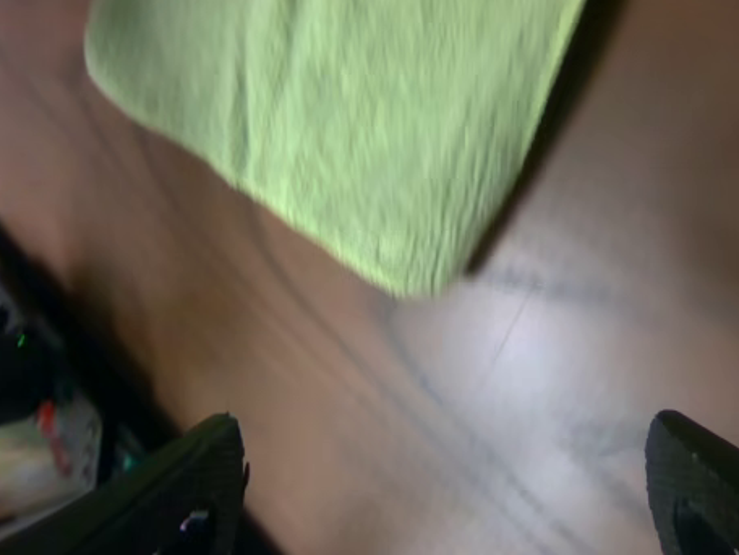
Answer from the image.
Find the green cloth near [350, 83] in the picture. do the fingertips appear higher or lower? lower
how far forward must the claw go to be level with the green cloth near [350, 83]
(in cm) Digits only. 14.6
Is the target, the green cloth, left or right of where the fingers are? left
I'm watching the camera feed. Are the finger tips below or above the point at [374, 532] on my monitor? above
